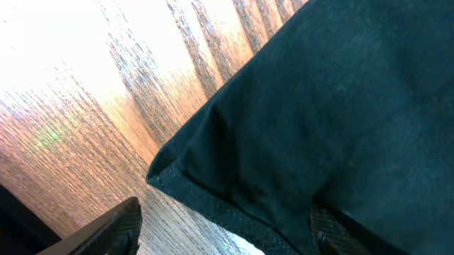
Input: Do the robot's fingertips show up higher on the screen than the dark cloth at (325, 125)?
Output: No.
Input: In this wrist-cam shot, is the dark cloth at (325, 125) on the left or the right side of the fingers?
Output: Right.
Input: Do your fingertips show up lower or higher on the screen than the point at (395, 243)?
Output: Higher.
